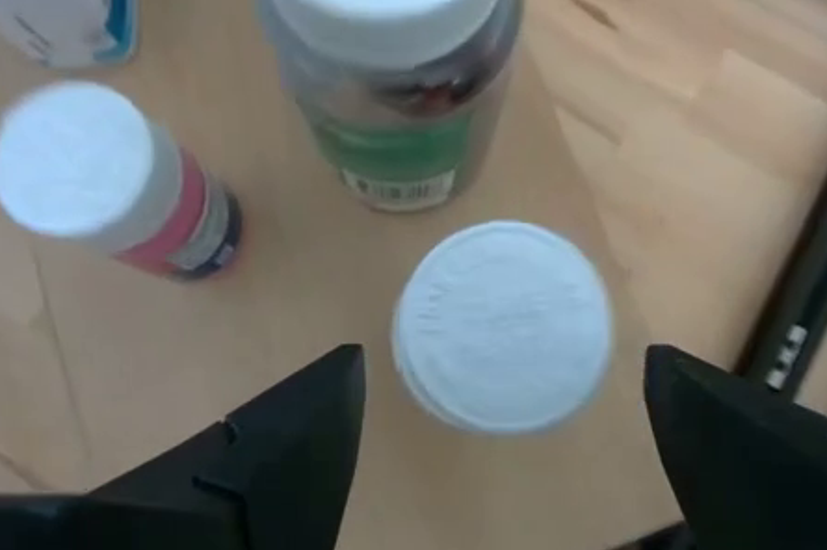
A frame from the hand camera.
Q: What does the arm have to do, in the gripper's frame, to bring its fingertips to the green-labelled bottle at <389, 56> (cm)? Reply in plain English.
A: Estimate: 2.3 cm to the left, 5.2 cm up and 2.9 cm forward.
Q: Distance between end-effector fingertips and the white-capped bottle at <500, 324> (cm)? Tell me briefly.
A: Looks like 1.0 cm.
